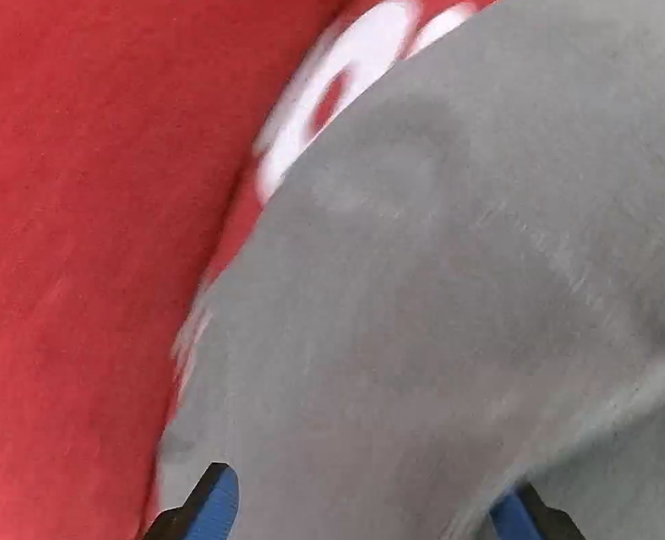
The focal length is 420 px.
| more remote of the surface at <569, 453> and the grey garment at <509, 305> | The grey garment at <509, 305>. |
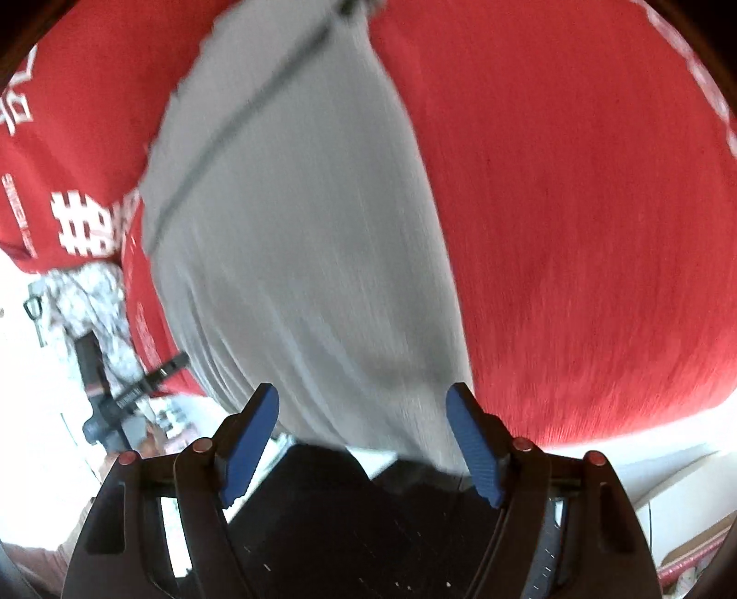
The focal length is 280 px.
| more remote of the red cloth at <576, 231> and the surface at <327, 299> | The surface at <327, 299>. |
